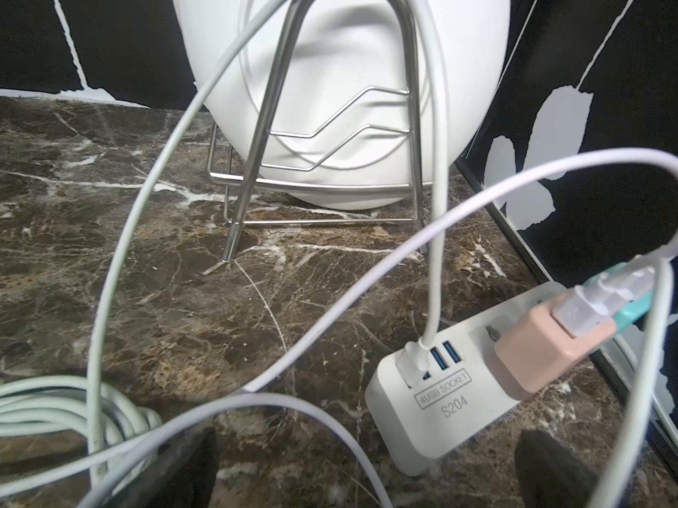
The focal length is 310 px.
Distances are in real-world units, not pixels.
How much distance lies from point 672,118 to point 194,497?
0.363 m

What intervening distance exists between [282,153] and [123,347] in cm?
13.9

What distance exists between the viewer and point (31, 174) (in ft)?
0.859

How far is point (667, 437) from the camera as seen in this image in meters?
0.216

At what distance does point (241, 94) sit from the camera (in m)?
0.197

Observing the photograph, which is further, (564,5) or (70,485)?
(564,5)

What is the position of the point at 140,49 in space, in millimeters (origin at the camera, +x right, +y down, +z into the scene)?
(-196, -190, 332)

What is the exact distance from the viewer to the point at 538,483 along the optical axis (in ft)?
0.251

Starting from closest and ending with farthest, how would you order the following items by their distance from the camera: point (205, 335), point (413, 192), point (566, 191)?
point (205, 335) → point (413, 192) → point (566, 191)

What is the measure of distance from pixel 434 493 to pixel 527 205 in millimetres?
317

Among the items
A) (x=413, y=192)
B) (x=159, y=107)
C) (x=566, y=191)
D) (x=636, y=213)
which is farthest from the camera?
(x=159, y=107)

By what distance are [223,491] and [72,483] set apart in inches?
2.41

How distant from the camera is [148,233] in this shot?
235 millimetres

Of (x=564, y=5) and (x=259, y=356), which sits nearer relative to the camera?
(x=259, y=356)

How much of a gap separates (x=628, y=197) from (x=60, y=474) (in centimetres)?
40.0

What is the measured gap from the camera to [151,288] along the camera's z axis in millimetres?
205

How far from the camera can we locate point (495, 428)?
0.167 metres

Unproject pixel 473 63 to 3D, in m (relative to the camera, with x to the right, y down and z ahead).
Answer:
(0.078, -0.101, 0.175)

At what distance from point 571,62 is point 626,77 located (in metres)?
0.064

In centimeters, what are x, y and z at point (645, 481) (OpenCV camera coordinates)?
(17.2, 11.9, 15.5)

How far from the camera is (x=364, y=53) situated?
175 millimetres

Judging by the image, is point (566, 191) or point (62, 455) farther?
point (566, 191)

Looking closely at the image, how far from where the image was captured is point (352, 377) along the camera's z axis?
0.179 meters
